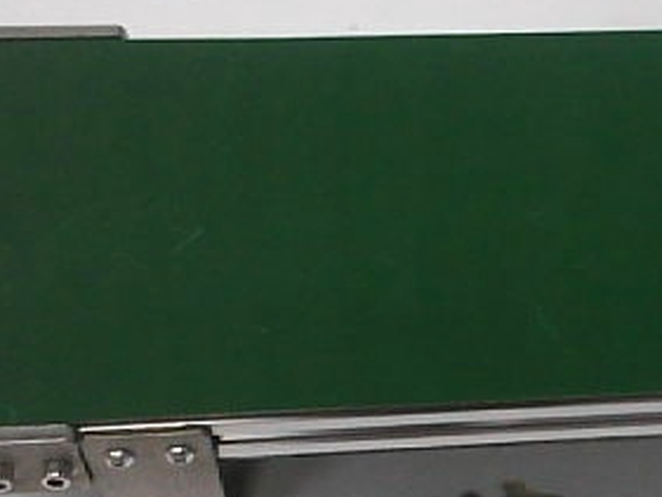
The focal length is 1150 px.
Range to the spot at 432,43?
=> around 40.0 centimetres
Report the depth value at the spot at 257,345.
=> around 32.5 centimetres
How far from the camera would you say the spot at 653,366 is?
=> around 31.2 centimetres
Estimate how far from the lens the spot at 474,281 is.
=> around 33.5 centimetres
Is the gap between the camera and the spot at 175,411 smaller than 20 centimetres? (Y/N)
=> N
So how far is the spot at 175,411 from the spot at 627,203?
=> around 14.9 centimetres
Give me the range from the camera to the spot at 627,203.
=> around 35.1 centimetres
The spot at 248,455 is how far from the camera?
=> around 32.3 centimetres
